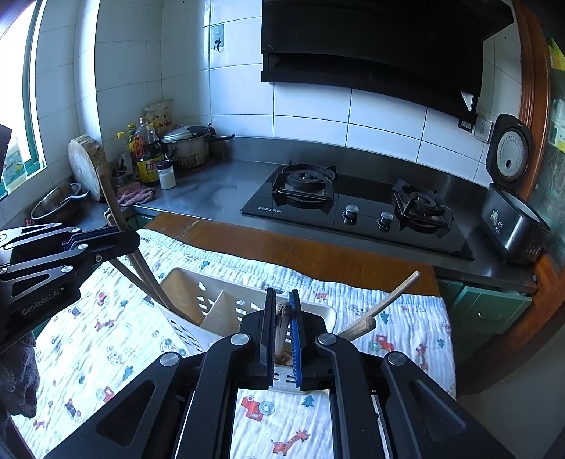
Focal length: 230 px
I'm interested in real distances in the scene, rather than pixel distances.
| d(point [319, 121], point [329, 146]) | 4.5 in |
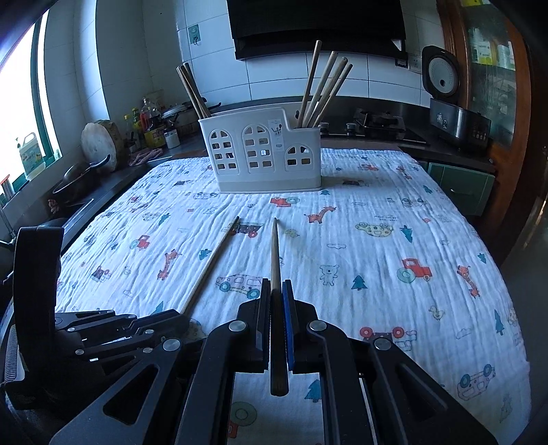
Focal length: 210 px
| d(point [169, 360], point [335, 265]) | 7.4 in |
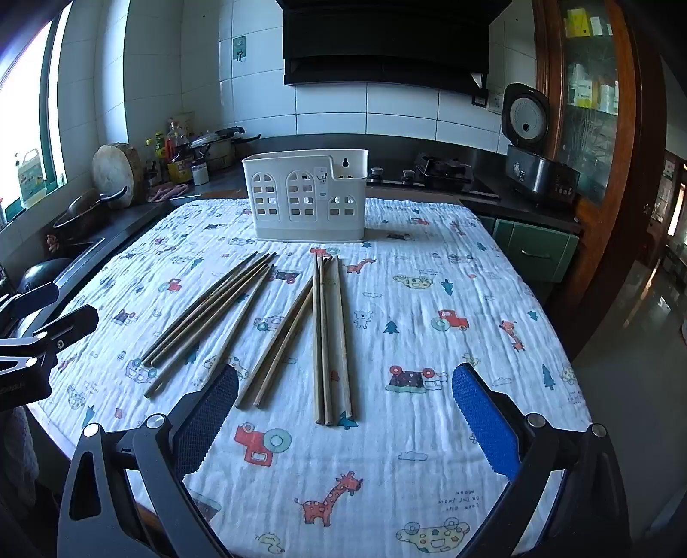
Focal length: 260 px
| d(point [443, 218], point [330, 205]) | 10.6 in |
